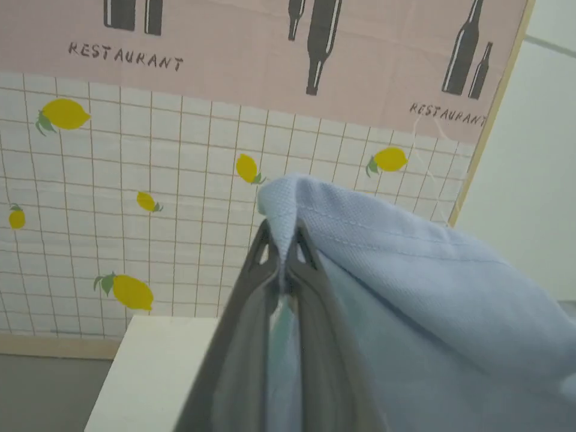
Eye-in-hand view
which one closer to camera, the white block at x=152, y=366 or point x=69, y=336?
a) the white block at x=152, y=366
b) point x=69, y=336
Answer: a) the white block at x=152, y=366
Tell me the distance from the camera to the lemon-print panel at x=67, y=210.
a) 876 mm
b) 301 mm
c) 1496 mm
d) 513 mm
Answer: d) 513 mm
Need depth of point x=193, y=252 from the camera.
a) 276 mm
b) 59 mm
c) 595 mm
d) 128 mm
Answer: c) 595 mm
